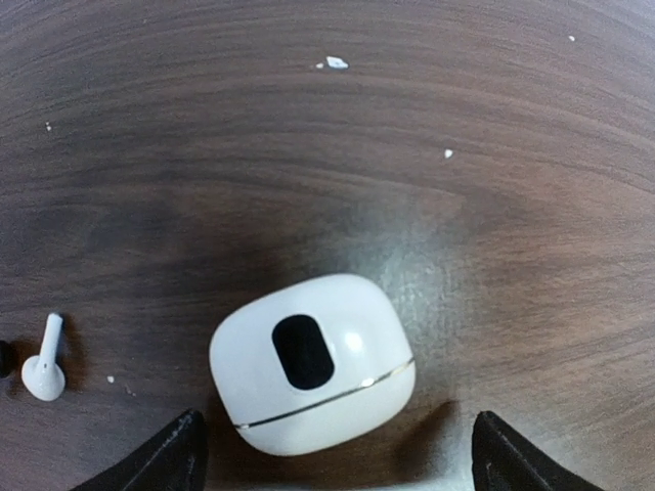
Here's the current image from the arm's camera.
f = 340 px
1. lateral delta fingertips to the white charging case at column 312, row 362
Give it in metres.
Best guess: 0.007 metres left.
